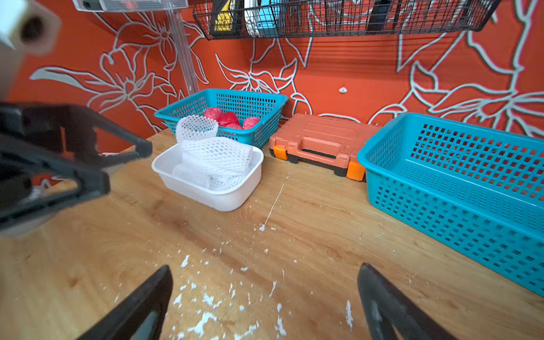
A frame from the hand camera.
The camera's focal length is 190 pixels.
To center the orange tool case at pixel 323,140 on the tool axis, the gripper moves 14.3 centimeters right and 7.5 centimeters down.
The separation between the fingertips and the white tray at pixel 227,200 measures 28.3 centimeters.
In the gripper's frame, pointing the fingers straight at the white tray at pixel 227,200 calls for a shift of 7.7 centimeters left and 13.2 centimeters down.
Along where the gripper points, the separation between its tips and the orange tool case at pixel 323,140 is 39.7 centimeters.
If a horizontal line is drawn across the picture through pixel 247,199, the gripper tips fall below it.
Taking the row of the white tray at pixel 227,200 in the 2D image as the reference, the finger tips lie below it.
